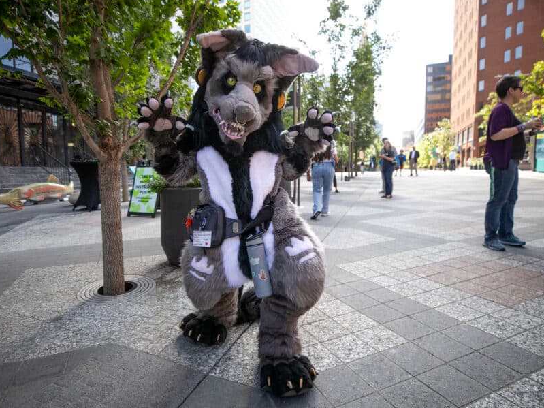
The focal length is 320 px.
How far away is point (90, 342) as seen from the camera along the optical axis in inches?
86.6

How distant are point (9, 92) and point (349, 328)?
18679mm

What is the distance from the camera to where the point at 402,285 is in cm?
344

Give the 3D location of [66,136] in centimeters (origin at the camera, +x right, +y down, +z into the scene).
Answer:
(-1248, -408, 1806)

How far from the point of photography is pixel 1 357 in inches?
77.3

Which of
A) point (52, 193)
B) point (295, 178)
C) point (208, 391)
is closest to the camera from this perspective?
point (208, 391)

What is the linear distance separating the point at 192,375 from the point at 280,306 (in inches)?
26.9

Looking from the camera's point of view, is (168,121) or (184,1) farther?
(184,1)

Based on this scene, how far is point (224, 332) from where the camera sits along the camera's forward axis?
2.27 metres

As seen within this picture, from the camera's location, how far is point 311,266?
1889 millimetres

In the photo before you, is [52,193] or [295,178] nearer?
[295,178]

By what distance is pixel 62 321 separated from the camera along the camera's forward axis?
2.50 m

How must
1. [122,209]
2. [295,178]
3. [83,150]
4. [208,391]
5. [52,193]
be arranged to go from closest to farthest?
[208,391]
[295,178]
[122,209]
[52,193]
[83,150]

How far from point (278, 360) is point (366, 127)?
30.4m

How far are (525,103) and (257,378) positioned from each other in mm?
35429

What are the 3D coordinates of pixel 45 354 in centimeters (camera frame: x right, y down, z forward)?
(-156, 103, 203)

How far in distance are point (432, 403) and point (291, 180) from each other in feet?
4.94

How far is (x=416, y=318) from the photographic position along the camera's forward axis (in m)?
2.72

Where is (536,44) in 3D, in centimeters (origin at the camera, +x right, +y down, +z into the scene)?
(3236, -1972, 4267)

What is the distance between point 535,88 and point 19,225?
772 inches

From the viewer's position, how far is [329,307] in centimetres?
289

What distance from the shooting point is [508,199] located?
4.89 metres

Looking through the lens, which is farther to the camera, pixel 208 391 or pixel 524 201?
pixel 524 201
